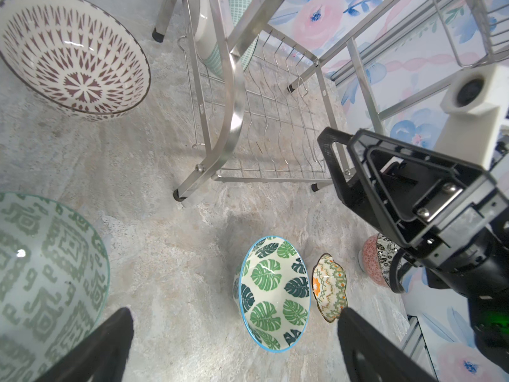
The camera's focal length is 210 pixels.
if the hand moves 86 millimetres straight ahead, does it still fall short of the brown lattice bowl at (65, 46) yes
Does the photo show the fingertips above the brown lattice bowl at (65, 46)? no
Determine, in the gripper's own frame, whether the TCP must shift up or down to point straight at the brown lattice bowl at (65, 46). up
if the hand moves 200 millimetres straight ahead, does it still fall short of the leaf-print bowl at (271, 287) no
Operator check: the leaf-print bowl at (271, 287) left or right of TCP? right
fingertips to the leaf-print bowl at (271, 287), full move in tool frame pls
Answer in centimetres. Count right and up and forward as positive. [5.2, -16.6, 16.4]
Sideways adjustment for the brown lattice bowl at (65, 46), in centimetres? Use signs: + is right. -17.3
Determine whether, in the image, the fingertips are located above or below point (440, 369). above
